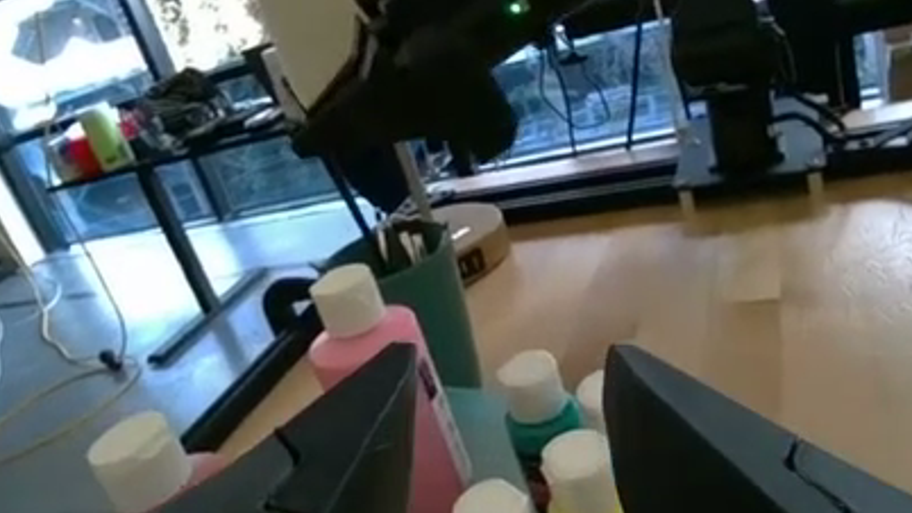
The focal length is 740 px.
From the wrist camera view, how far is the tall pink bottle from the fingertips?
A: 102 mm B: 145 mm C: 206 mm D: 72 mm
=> C
